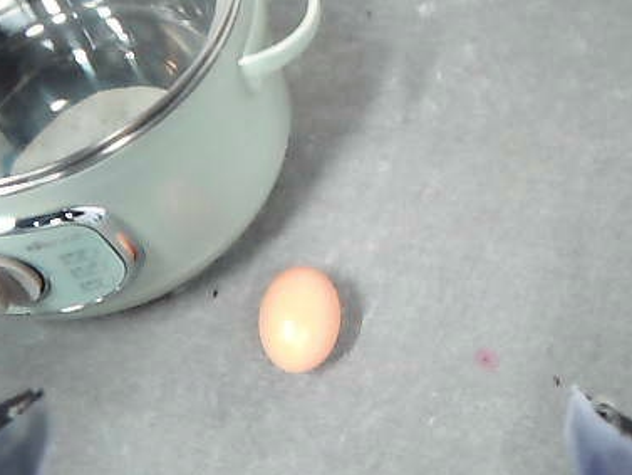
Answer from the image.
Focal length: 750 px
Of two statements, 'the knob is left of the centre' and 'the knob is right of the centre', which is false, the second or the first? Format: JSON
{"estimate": "the second"}
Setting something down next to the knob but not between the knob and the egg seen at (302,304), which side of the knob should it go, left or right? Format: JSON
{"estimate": "left"}
